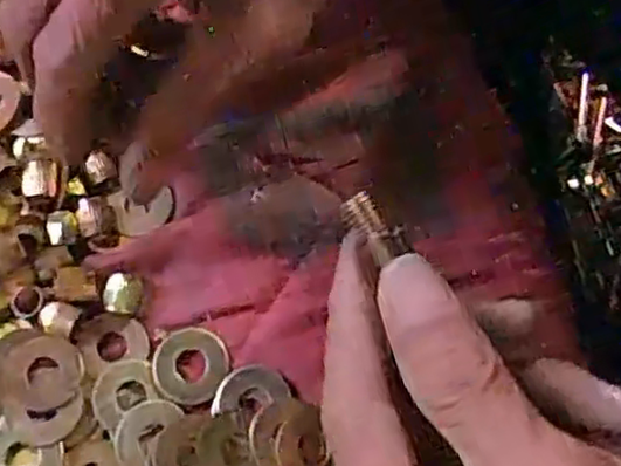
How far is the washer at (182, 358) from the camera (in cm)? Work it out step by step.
Endpoints: (191, 327), (190, 408)
Real span ≈ 2.7 cm
Span in pixels = sqrt((191 - 190)^2 + (408 - 327)^2) = 81 px
Focal length ≈ 800 px
Depth = focal length * real span / span in pixels = 800 * 2.7 / 81 = 26.7 cm
